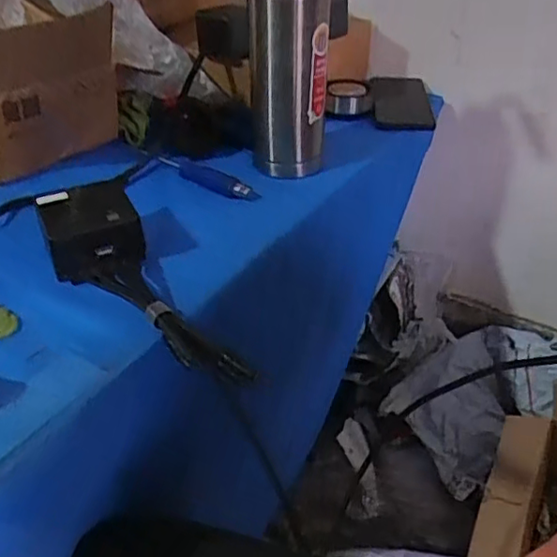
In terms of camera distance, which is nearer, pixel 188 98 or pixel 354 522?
pixel 188 98

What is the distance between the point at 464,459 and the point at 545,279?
0.343m

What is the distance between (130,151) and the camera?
691mm

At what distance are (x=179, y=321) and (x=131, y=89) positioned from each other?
1.314 ft

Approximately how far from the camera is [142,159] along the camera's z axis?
67.4cm

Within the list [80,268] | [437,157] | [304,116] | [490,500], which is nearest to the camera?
[80,268]

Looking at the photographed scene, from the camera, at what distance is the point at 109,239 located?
20.00 inches

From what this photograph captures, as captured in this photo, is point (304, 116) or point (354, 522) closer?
point (304, 116)

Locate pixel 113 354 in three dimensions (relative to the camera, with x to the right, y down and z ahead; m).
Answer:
(-0.118, 0.055, 0.443)

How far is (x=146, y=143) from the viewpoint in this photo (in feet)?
2.321

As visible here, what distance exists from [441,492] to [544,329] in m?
0.304

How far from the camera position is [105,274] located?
0.509 metres

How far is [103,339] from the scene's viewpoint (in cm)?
45.6

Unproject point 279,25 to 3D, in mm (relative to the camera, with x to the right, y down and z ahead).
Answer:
(2, -238, 573)

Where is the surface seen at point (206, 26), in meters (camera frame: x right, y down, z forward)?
(-0.083, -0.294, 0.714)

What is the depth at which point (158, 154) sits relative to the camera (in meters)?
0.693

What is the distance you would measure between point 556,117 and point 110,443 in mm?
675

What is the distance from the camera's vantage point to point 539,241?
0.981m

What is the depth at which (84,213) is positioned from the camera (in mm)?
517

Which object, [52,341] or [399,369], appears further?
[399,369]

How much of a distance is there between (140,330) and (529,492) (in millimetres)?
611

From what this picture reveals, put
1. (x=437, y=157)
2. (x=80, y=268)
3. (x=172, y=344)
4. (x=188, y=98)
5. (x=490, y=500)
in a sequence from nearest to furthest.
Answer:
(x=172, y=344)
(x=80, y=268)
(x=188, y=98)
(x=490, y=500)
(x=437, y=157)

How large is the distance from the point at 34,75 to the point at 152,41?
0.567 feet
